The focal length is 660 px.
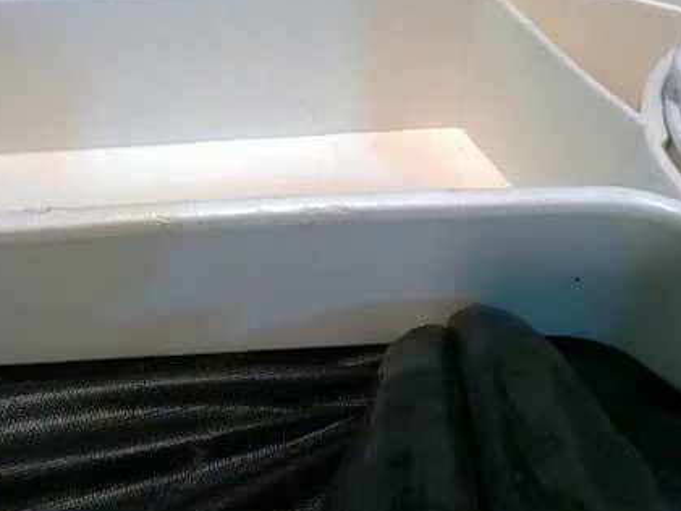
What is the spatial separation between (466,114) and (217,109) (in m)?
0.052

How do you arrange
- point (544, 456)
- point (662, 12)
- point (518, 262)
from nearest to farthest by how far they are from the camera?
point (544, 456) < point (518, 262) < point (662, 12)

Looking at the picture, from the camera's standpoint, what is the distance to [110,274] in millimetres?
84

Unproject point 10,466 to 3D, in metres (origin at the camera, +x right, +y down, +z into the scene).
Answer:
(-0.046, 0.029, 0.095)

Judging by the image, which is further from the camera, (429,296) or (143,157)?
(143,157)

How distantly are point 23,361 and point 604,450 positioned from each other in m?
0.085

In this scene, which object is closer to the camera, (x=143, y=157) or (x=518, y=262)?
(x=518, y=262)

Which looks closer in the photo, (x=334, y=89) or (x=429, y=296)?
(x=429, y=296)

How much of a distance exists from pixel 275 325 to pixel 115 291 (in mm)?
22

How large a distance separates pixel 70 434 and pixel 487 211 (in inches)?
2.65

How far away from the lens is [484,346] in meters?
0.073

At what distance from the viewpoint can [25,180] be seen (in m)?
0.138

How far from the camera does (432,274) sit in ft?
0.274

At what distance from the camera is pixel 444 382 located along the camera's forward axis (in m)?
0.070

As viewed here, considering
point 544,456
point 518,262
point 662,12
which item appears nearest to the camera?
point 544,456

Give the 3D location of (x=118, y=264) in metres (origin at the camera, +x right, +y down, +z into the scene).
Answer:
(-0.026, 0.001, 0.081)

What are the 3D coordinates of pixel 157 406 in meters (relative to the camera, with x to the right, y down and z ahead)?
(-0.027, 0.022, 0.098)

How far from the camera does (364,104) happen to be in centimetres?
13.8

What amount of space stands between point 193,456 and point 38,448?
0.87 inches

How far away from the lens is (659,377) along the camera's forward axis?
90mm

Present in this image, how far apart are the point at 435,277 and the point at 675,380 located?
0.038 meters

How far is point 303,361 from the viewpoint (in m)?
0.099

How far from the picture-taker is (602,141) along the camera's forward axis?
0.305ft
